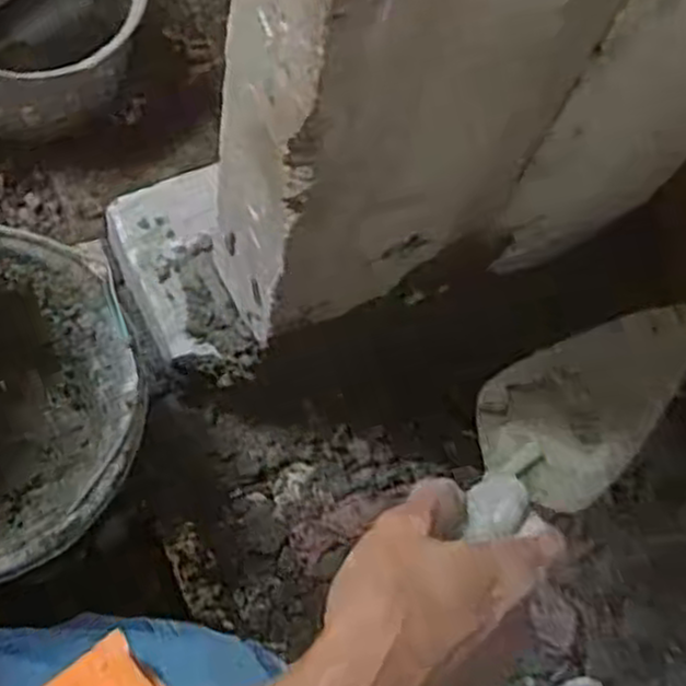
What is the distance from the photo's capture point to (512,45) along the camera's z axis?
0.50 m

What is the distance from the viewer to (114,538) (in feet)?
2.36

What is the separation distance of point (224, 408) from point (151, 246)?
0.16m

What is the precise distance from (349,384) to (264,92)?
1.176 ft

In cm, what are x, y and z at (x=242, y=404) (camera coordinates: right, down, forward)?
(-9.6, 5.7, 78.0)

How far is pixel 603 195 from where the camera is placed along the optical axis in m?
0.77

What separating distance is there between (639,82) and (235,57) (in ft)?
0.97

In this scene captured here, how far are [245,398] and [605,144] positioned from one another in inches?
14.06

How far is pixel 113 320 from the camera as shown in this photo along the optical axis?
2.052 feet

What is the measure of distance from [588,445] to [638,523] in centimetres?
27.3

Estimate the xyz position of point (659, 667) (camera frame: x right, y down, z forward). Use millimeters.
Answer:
(241, 257, 727)

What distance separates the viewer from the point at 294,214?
1.733 ft

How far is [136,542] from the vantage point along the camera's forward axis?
722 mm

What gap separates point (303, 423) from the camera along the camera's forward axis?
77.7 centimetres

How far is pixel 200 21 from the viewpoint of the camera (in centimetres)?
102.4

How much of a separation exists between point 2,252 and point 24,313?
55 millimetres

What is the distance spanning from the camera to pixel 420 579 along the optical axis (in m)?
0.37

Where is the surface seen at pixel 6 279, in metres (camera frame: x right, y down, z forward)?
(-0.275, -0.052, 0.656)
